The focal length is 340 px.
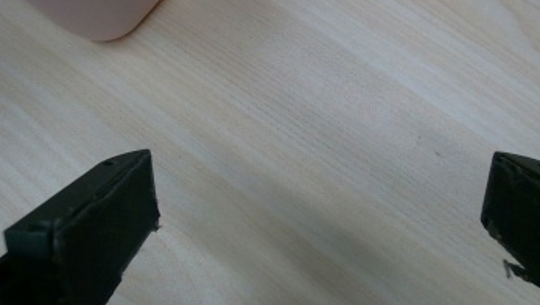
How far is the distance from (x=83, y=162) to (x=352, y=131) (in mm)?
117

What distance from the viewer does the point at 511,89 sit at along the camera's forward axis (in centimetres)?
14.4

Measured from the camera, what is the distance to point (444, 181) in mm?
138

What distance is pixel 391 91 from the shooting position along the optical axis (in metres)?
0.147

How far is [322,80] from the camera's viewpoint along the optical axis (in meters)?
0.150

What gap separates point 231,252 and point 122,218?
0.231 feet

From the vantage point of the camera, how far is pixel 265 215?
0.141m

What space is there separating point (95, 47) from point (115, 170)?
109mm

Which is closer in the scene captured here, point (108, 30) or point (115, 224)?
point (115, 224)

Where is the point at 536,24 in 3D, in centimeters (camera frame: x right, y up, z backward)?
(12.6, 6.0, -14.9)

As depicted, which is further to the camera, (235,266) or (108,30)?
(108,30)

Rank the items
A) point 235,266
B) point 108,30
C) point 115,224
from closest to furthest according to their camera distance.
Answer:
point 115,224
point 235,266
point 108,30

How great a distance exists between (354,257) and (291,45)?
3.79 inches

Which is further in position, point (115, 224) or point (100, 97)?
point (100, 97)

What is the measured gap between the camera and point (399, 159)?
141mm

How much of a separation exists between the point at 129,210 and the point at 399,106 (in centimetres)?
11.6

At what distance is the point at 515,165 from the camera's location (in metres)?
0.075

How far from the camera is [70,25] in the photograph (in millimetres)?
161

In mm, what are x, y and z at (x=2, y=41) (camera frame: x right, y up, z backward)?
(-126, 53, -164)

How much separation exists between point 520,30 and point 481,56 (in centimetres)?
2.4

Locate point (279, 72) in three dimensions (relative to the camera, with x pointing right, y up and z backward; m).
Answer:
(0.004, 0.036, -0.152)

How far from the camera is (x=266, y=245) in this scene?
0.454 ft

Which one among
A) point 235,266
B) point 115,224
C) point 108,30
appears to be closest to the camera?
point 115,224
